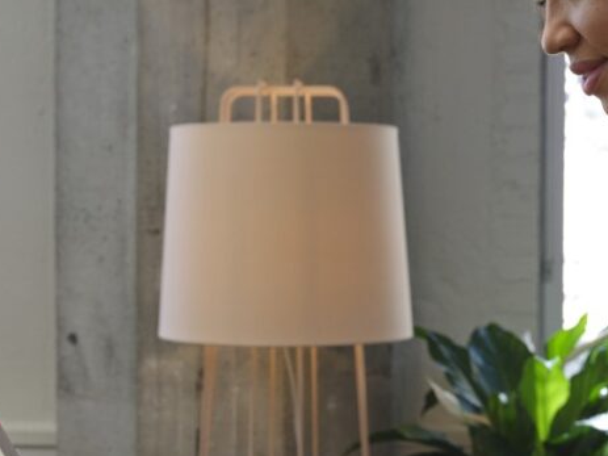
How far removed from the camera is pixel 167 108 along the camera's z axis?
3.00 m

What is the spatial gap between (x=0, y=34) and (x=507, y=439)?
1706 mm

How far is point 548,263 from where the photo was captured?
3.43 metres

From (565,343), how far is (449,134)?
2.23 ft

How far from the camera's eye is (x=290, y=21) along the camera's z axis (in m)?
3.05

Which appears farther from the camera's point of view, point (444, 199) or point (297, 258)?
point (444, 199)

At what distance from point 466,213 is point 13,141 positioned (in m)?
1.19

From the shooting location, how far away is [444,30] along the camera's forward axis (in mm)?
3373

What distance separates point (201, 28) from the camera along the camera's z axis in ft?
9.81

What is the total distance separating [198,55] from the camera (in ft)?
9.81

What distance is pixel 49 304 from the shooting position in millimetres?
3507

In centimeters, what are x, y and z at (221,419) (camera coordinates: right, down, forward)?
(-18, 42, 298)

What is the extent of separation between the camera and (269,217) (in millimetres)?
2494

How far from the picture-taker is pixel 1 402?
3.51 metres

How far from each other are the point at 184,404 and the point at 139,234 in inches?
15.4

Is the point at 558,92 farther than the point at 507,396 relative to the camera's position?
Yes

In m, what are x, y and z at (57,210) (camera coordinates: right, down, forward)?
(-0.56, -0.04, 3.10)

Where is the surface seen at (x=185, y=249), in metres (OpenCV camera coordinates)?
(-0.22, 0.04, 2.57)

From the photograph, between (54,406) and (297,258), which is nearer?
(297,258)

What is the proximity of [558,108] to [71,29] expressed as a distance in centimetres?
124

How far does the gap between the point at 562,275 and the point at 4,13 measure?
1.59m
